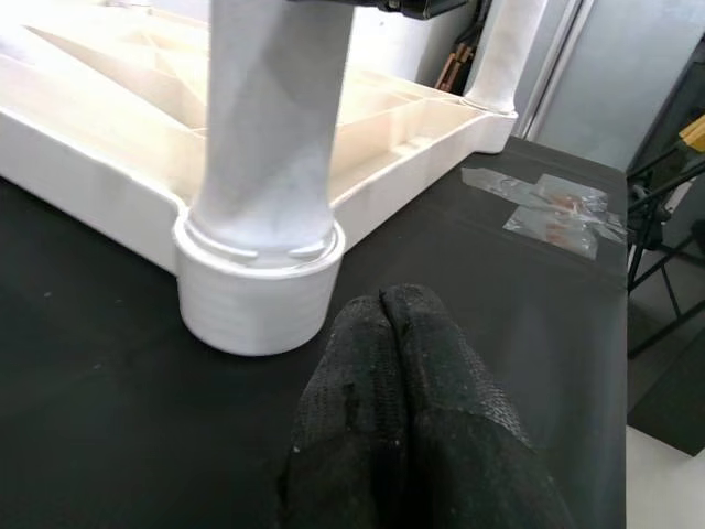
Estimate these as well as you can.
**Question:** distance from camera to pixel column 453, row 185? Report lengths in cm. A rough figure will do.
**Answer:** Pixel column 453, row 185 sits about 35 centimeters away.

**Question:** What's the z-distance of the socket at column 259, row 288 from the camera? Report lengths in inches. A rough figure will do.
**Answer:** 6 inches, roughly.

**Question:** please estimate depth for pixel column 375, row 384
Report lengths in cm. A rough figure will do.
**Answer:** Pixel column 375, row 384 sits about 6 centimeters away.

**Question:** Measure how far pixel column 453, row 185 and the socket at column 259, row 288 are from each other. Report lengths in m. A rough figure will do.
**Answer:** Somewhere around 0.25 meters.

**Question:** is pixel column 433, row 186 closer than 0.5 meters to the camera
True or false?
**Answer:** true

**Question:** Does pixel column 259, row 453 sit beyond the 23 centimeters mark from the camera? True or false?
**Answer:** false

